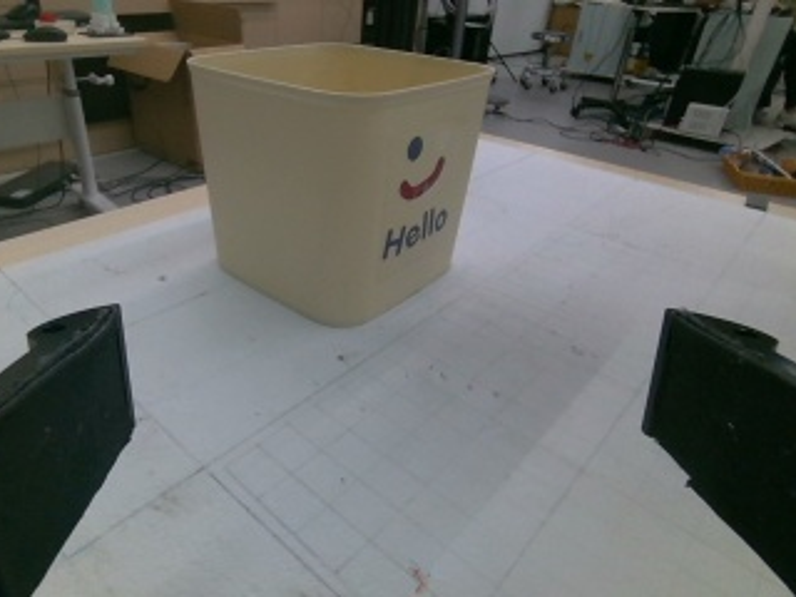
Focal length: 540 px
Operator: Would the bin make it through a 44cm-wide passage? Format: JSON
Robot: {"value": true}
